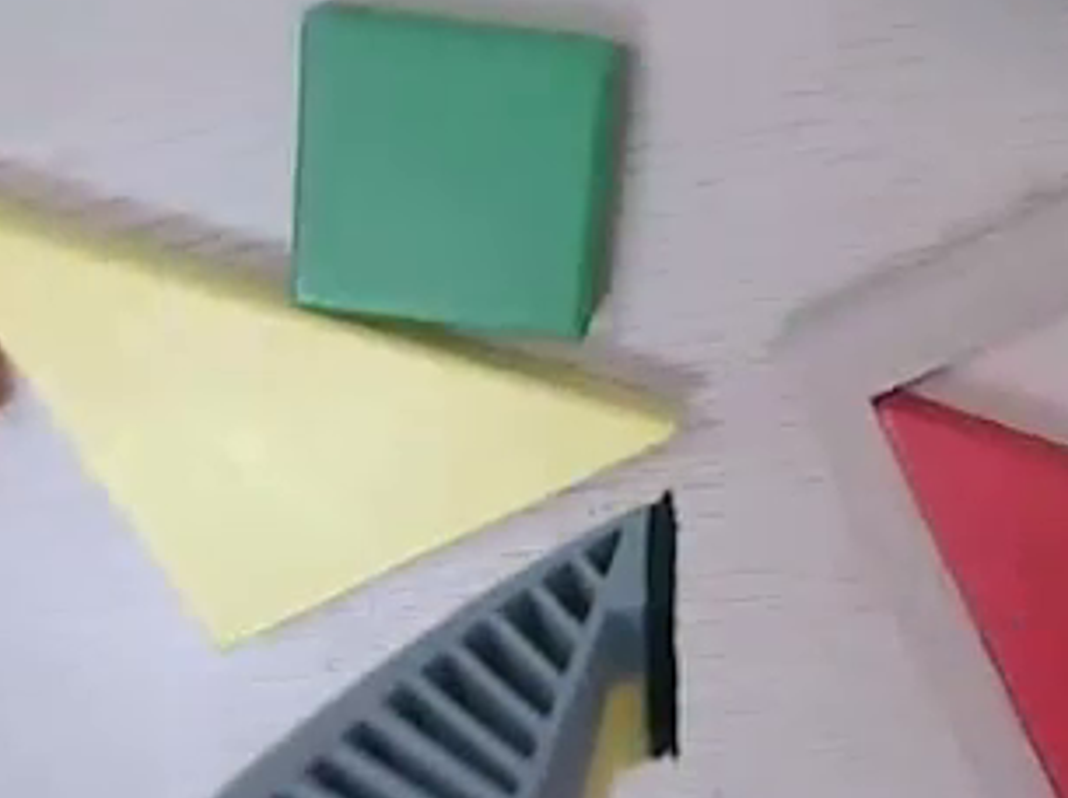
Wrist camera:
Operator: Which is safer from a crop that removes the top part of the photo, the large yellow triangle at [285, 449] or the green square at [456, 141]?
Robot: the large yellow triangle
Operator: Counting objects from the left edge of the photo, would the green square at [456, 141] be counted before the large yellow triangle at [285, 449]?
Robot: no
